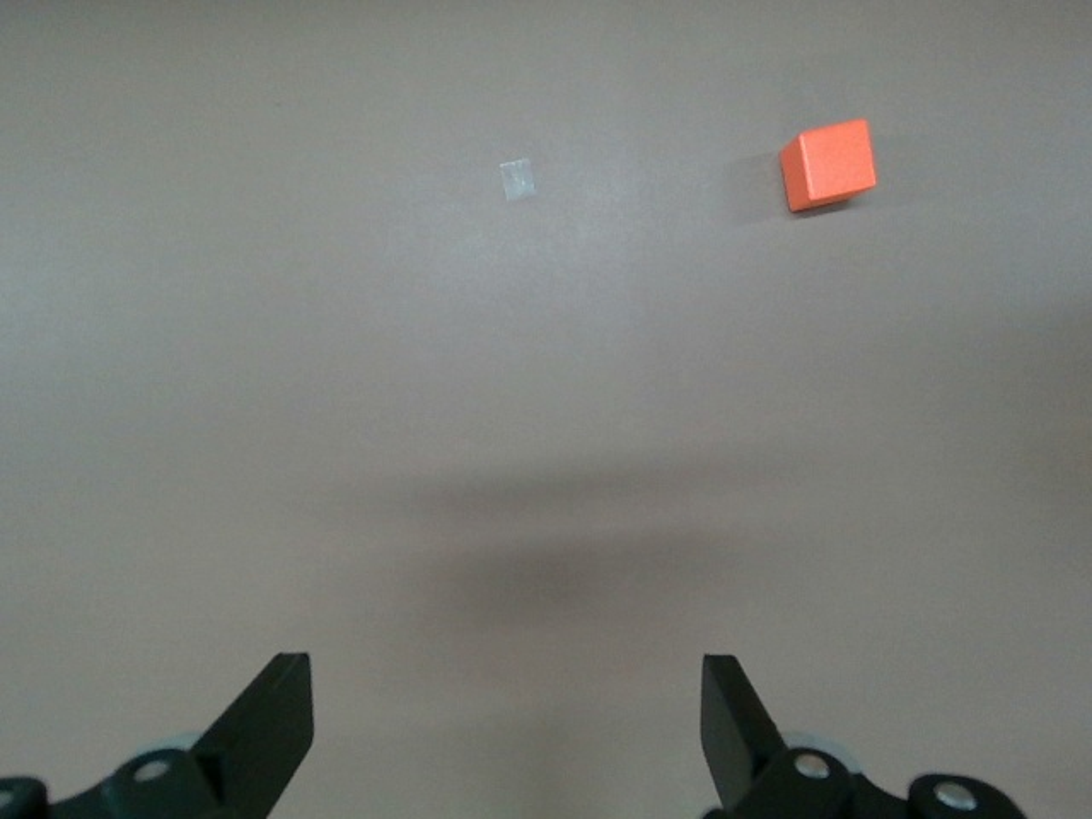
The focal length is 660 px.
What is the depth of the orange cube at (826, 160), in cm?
47.5
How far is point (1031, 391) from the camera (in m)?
0.54
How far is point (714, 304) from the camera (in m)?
0.54
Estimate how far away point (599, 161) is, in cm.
52.9
